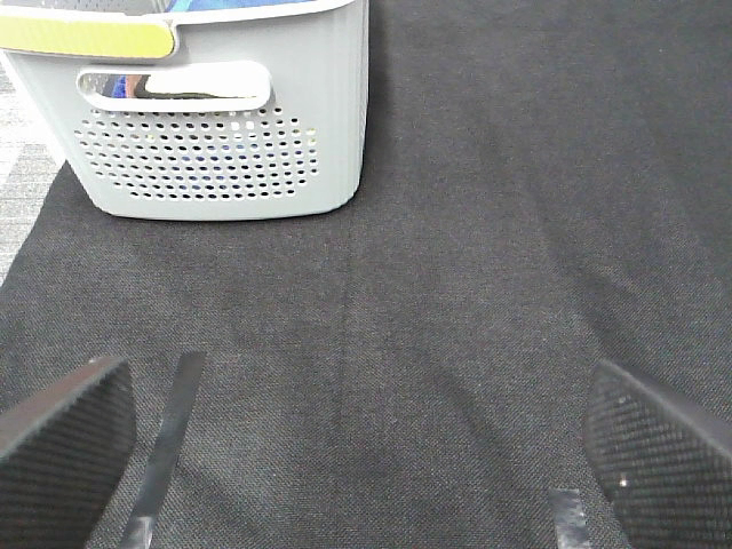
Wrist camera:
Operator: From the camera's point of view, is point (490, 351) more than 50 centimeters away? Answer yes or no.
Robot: No
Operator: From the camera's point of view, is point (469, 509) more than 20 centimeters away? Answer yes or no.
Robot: Yes
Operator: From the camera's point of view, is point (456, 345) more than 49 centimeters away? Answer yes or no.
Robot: No
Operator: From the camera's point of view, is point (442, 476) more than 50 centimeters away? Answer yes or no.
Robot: No
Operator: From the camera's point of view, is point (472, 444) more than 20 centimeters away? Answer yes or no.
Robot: Yes
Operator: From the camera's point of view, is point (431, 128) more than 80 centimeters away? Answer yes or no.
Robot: No
